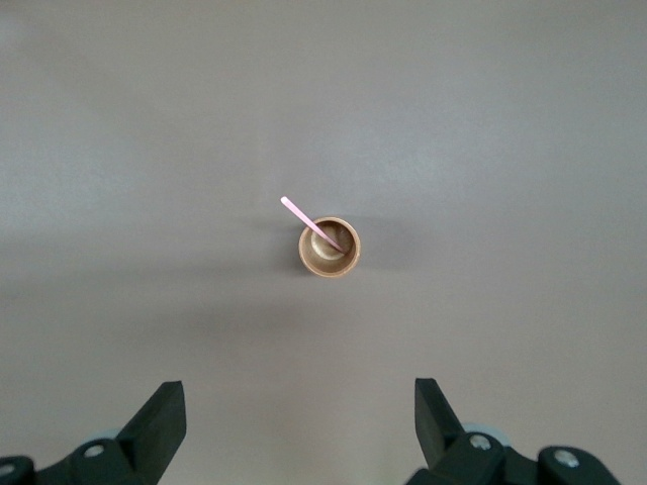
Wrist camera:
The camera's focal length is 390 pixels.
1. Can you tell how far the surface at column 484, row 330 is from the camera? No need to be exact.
approx. 65 centimeters
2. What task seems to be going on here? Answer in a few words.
Putting a pink stick in a cup
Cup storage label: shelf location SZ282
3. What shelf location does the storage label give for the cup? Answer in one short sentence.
The label gives the shelf location as SZ282.
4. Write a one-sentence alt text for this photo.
A thin pink stick leans in a small tan cup on a plain grey surface, with dark gripper parts at the bottom edge.
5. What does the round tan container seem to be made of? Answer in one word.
Wood
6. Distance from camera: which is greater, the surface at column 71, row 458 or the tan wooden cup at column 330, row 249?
the tan wooden cup at column 330, row 249
